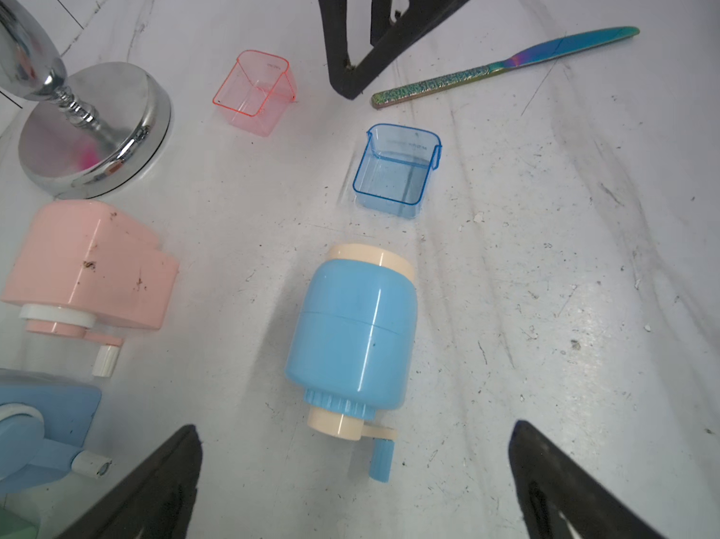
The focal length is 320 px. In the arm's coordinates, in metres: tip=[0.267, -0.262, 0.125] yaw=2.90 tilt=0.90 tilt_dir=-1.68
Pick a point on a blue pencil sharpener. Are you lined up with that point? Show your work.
Blue pencil sharpener: pixel (349, 355)
Going straight down, the gripper lands at: (359, 428)
Offset right in the image ≈ -0.001 m
Offset up in the image ≈ 0.025 m
Image right, in the arm's axes = (cos(yaw), sin(yaw)) = (cos(2.90), sin(2.90)) = (-0.971, 0.239)
Image up, in the arm's axes = (-sin(yaw), cos(yaw)) = (-0.239, -0.971)
Move = offset right * image right + offset up * image up = -0.001 * (-0.971, 0.239) + 0.025 * (-0.239, -0.971) = (-0.005, -0.025) m
New position = tip + move = (0.267, -0.262) + (-0.005, -0.025) = (0.262, -0.287) m
Distance to move = sqrt((-0.005)^2 + (-0.025)^2) = 0.025 m
Lined up (within 0.02 m)? 0.025 >= 0.02, so no
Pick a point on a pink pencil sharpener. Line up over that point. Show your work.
Pink pencil sharpener: pixel (92, 272)
Going straight down, the gripper lands at: (359, 428)
Offset right in the image ≈ -0.148 m
Offset up in the image ≈ 0.073 m
Image right, in the arm's axes = (cos(yaw), sin(yaw)) = (cos(2.90), sin(2.90)) = (-0.971, 0.239)
Image up, in the arm's axes = (-sin(yaw), cos(yaw)) = (-0.239, -0.971)
Move = offset right * image right + offset up * image up = -0.148 * (-0.971, 0.239) + 0.073 * (-0.239, -0.971) = (0.126, -0.106) m
New position = tip + move = (0.267, -0.262) + (0.126, -0.106) = (0.393, -0.368) m
Distance to move = sqrt(0.126^2 + (-0.106)^2) = 0.165 m
Already lined up (within 0.02 m)? 0.165 >= 0.02, so no
